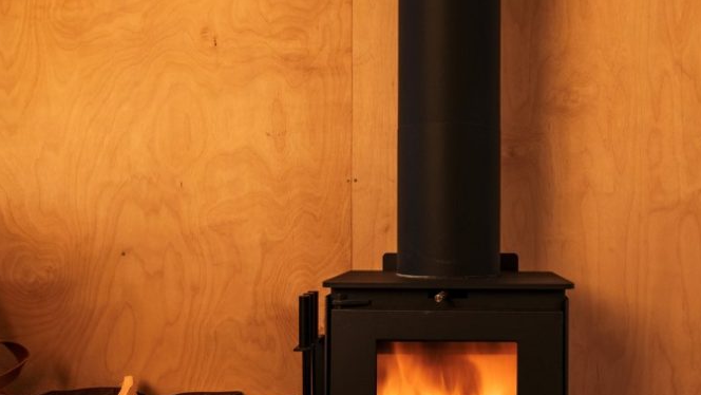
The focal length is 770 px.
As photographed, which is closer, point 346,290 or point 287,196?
point 346,290

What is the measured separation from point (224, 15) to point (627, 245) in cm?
108

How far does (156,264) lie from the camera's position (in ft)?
6.14

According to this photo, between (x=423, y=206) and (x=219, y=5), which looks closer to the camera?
(x=423, y=206)

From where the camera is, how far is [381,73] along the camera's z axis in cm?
182

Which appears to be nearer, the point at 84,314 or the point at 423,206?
the point at 423,206

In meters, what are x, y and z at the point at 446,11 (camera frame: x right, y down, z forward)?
(0.18, -0.34, 1.45)

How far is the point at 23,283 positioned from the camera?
1.91 meters

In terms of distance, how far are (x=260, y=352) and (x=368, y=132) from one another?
572mm

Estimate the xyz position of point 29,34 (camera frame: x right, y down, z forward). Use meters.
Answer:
(-0.73, -0.37, 1.95)

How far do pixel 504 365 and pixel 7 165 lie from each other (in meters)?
1.28

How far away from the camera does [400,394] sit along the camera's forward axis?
1315 millimetres

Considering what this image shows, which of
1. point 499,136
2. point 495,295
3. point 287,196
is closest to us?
point 495,295

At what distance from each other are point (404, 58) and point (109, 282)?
2.94 feet

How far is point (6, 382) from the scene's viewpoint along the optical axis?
171 cm

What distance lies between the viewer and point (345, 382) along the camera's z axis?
4.26 feet

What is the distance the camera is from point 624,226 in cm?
172

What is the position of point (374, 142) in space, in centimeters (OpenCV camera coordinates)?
(6, -12, 181)

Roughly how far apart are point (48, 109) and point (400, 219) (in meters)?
0.94

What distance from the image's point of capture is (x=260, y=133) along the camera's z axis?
186 cm

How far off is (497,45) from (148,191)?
90 centimetres

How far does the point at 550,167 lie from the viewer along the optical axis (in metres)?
1.76

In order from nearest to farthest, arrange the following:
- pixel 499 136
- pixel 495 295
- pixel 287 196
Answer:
pixel 495 295 → pixel 499 136 → pixel 287 196
